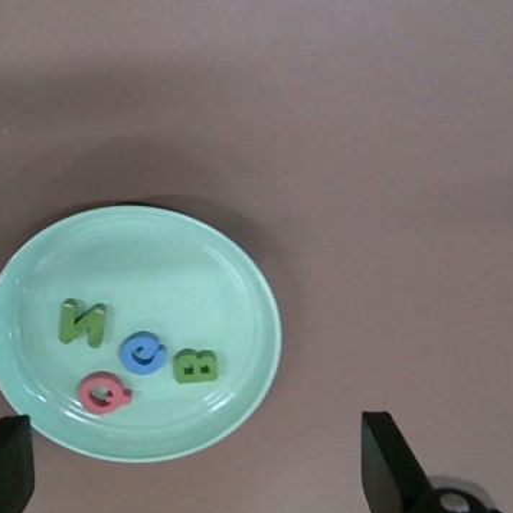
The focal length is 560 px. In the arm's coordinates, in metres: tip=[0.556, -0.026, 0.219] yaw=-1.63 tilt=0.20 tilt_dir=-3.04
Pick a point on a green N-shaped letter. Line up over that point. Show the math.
Green N-shaped letter: at (88, 324)
Where the gripper would land: (202, 206)
Gap right in the image ≈ -0.081 m
Gap up in the image ≈ -0.081 m
Image right, in the arm's axes = (cos(yaw), sin(yaw)) = (cos(-1.63), sin(-1.63)) = (-0.059, -0.998)
Image up, in the arm's axes = (-sin(yaw), cos(yaw)) = (0.998, -0.059)
Move = gap right × image right + gap up × image up = -0.081 × (-0.059, -0.998) + (-0.081) × (0.998, -0.059) = (-0.076, 0.086) m
Target = tip + move = (0.556, -0.026) + (-0.076, 0.086) = (0.480, 0.060) m
Length of the move = √((-0.076)² + 0.086²) = 0.115 m
Lined up already (within 0.02 m)? 0.115 ≥ 0.02, so no
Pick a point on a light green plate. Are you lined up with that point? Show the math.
Light green plate: at (170, 278)
Where the gripper would land: (202, 206)
Gap right in the image ≈ -0.023 m
Gap up in the image ≈ -0.050 m
Image right, in the arm's axes = (cos(yaw), sin(yaw)) = (cos(-1.63), sin(-1.63)) = (-0.059, -0.998)
Image up, in the arm's axes = (-sin(yaw), cos(yaw)) = (0.998, -0.059)
Move = gap right × image right + gap up × image up = -0.023 × (-0.059, -0.998) + (-0.050) × (0.998, -0.059) = (-0.049, 0.026) m
Target = tip + move = (0.556, -0.026) + (-0.049, 0.026) = (0.507, 0.000) m
Length of the move = √((-0.049)² + 0.026²) = 0.055 m
Lined up (within 0.02 m)? 0.055 ≥ 0.02, so no
